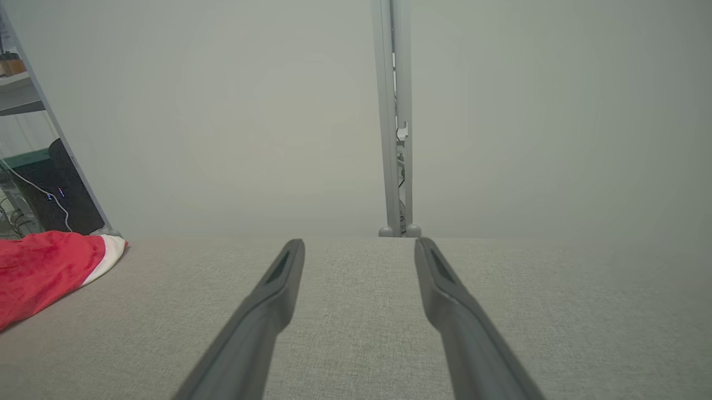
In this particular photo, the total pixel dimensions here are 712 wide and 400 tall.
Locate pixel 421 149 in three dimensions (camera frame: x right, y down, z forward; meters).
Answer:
(0.155, -0.116, 0.643)

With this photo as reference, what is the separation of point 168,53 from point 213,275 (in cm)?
58.9

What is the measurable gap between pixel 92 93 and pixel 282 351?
91.1cm

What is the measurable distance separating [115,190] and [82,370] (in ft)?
2.61

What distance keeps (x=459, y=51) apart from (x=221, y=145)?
60.6 cm

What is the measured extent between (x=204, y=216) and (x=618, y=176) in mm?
1053

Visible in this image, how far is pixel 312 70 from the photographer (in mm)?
609

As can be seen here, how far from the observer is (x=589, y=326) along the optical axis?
0.24 meters

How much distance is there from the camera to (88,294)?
359 mm

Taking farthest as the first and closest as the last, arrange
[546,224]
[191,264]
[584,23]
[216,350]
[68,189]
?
[68,189]
[546,224]
[584,23]
[191,264]
[216,350]

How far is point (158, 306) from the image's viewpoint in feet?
1.05

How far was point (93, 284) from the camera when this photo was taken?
385mm

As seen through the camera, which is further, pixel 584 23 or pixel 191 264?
pixel 584 23

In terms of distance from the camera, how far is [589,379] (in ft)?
0.65

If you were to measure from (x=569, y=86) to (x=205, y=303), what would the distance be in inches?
28.49

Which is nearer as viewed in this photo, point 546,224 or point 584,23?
point 584,23

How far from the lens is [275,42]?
59.7 centimetres

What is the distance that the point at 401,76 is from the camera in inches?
23.25

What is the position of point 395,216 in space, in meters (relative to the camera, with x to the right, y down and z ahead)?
(0.104, 0.048, 0.717)

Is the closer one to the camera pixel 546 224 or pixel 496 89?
pixel 496 89

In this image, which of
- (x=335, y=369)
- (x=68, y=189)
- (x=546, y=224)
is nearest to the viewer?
(x=335, y=369)

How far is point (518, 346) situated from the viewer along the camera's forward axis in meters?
0.23

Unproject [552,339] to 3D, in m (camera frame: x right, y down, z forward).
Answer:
(0.173, 0.124, 0.235)
